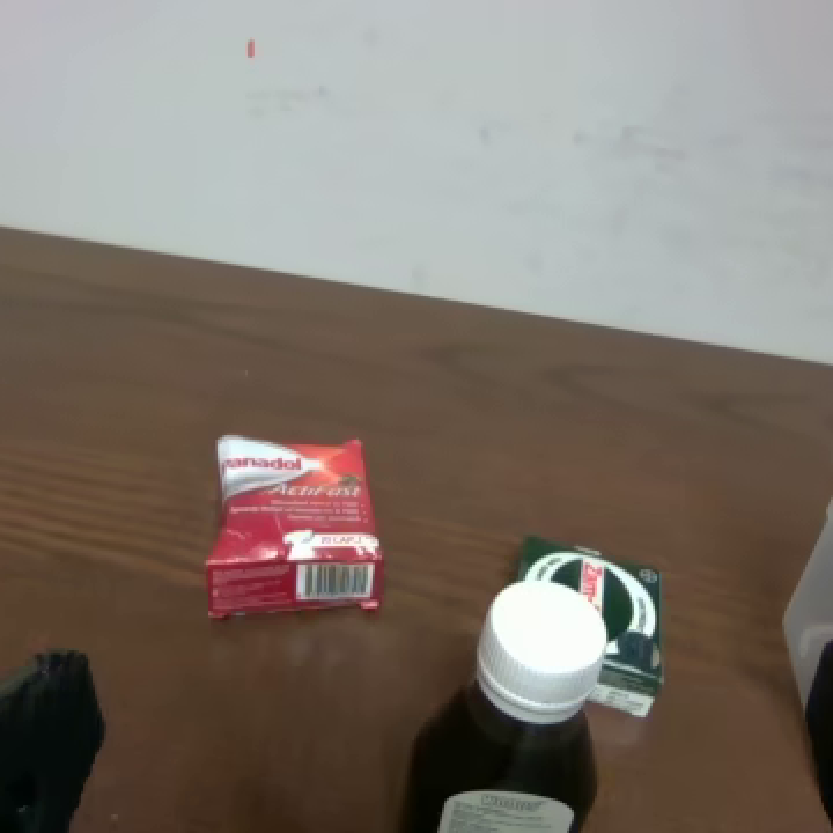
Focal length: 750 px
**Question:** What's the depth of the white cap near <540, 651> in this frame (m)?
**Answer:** 0.175 metres

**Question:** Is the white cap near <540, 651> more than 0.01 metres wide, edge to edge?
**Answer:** yes

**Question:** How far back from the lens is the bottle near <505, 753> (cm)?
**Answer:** 18.6 centimetres

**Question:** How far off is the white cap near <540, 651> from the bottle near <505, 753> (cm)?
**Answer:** 3.1 centimetres

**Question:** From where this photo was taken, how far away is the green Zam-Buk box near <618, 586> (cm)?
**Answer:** 31.7 centimetres

